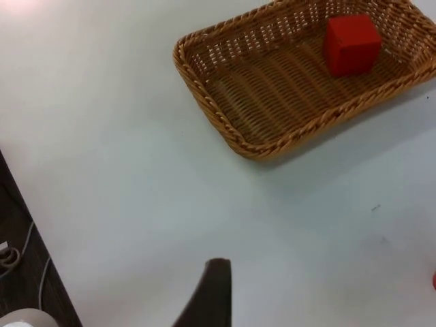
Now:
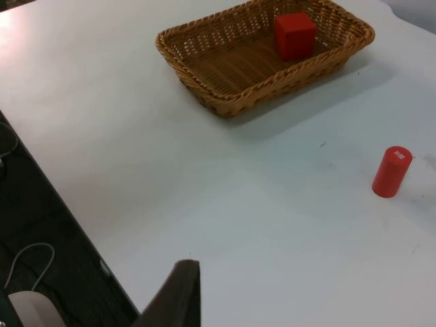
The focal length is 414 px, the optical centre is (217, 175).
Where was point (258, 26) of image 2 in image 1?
[305, 23]
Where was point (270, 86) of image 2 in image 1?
[315, 132]
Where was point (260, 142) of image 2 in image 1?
[296, 197]
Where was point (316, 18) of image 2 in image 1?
[380, 16]
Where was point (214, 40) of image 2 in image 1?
[247, 44]
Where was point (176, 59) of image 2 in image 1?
[196, 84]
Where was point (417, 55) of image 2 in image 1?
out of view
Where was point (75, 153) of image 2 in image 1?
[72, 200]
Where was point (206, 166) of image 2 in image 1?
[227, 230]
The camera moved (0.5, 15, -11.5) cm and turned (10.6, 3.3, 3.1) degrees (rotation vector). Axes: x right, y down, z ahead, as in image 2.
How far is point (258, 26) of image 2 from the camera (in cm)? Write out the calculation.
Match in image 1: (305, 23)
Lens distortion: small
With the camera's turn undone = (305, 23) rotated by (-10.6, -3.3, -3.1) degrees = (271, 103)
Disparity in y = 103 - 26 = 77 px
Pixels from centre = 103 - 175 = -72 px
Depth = (focal length × move down - pixels from centre × move ahead) / disparity = (414 × 15 - (-72) × (-11.5)) / 77 = (6210 - 828) / 77 = 5382 / 77 = 69.9 cm
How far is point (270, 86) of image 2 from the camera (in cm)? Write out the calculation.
Match in image 1: (315, 132)
Lens distortion: small
With the camera's turn undone = (315, 132) rotated by (-10.6, -3.3, -3.1) degrees = (289, 204)
Disparity in y = 204 - 86 = 118 px
Pixels from centre = 204 - 175 = 29 px
Depth = (focal length × move down - pixels from centre × move ahead) / disparity = (414 × 15 - 29 × (-11.5)) / 118 = (6210 - (-333.5)) / 118 = 6543.5 / 118 = 55.5 cm
